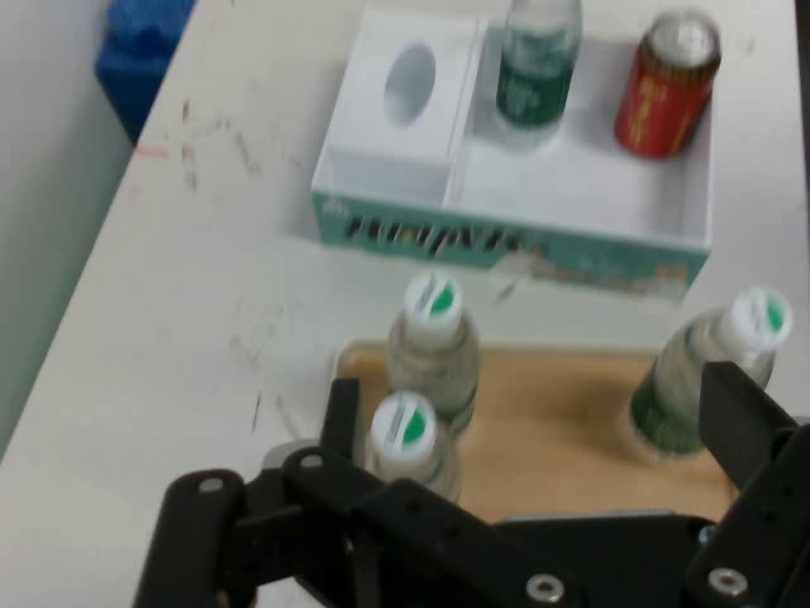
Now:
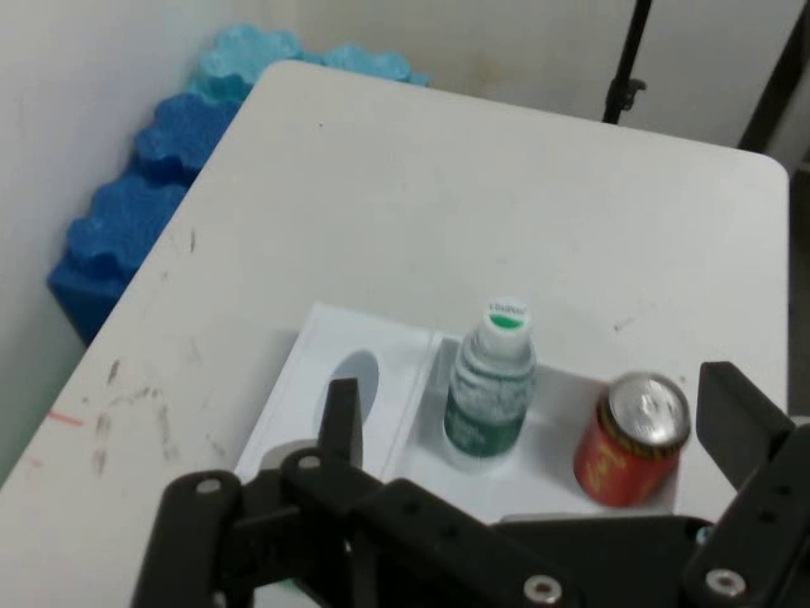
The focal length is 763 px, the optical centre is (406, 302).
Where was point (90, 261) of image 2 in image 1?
[133, 39]
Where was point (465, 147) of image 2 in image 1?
out of view
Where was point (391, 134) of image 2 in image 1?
out of view
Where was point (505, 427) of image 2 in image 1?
[556, 82]
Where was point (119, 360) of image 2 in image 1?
[188, 102]
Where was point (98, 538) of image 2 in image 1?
[206, 238]
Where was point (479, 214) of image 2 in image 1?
out of view
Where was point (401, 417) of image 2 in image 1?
[461, 92]
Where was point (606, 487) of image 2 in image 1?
[647, 133]
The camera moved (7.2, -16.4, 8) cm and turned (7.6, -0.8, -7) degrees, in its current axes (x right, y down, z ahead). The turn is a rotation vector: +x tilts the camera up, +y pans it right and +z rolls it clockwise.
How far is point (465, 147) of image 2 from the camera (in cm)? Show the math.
In image 1: out of view, so can't triangulate
Depth ≈ 83.4 cm
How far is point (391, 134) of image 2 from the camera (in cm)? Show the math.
In image 1: out of view, so can't triangulate
Depth ≈ 84.3 cm
